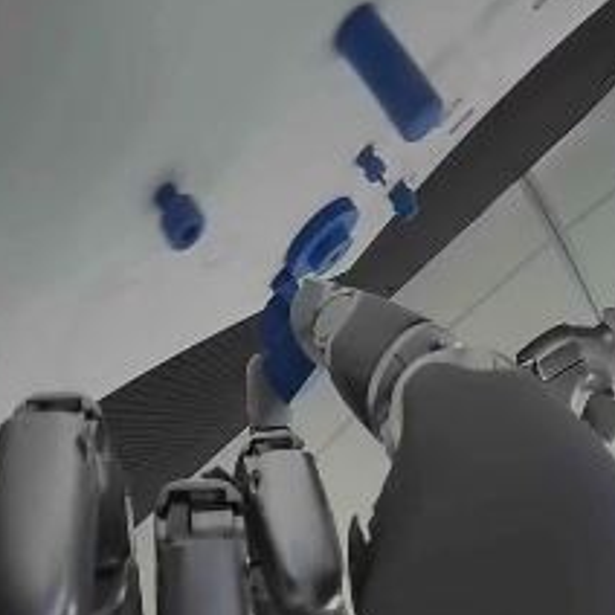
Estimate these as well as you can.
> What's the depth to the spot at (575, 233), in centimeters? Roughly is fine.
126 cm
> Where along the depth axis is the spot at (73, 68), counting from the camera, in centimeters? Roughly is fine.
8 cm
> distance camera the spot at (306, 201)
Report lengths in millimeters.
238 mm
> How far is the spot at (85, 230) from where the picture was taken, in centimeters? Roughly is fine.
12 cm
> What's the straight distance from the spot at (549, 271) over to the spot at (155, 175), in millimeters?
1572 mm
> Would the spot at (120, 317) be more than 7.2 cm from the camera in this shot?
Yes
